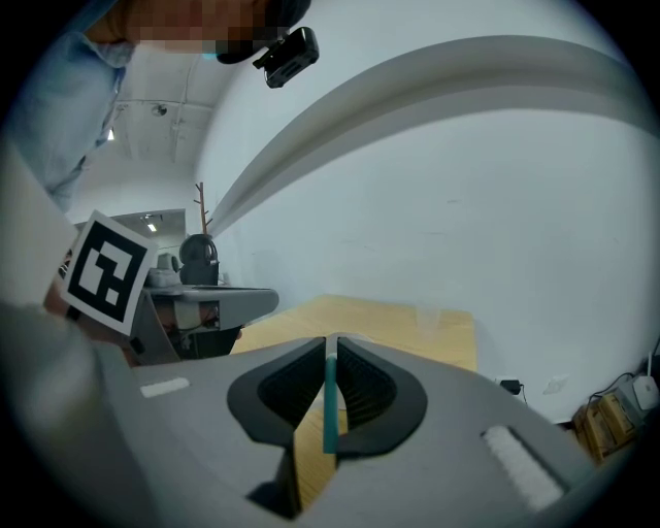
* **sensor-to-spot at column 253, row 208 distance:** 102.8 cm
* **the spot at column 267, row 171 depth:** 80.9 cm
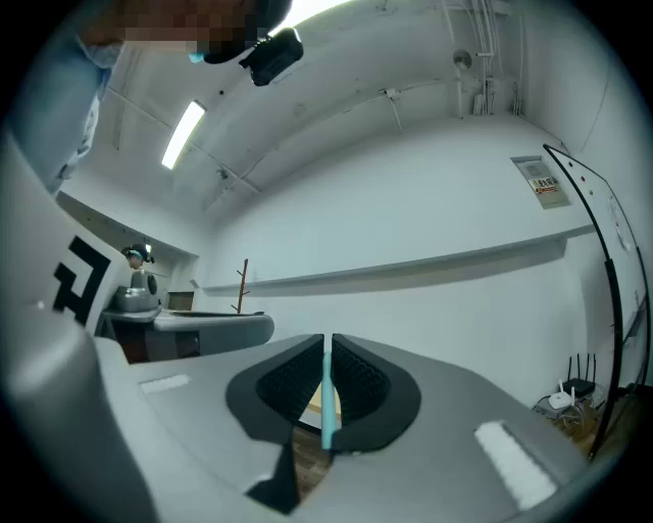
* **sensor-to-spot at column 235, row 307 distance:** 145.5 cm
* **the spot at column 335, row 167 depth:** 160.7 cm
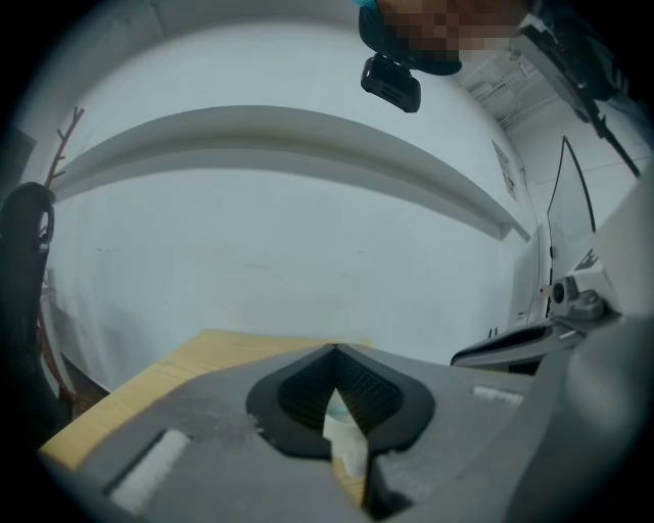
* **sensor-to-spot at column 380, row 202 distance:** 56.8 cm
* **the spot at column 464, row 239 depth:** 69.3 cm
